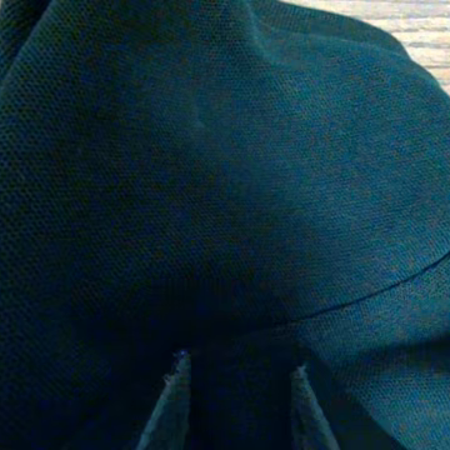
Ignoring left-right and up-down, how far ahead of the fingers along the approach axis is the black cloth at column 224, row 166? about 3.1 cm
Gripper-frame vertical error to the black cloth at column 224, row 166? up: 3.9 cm
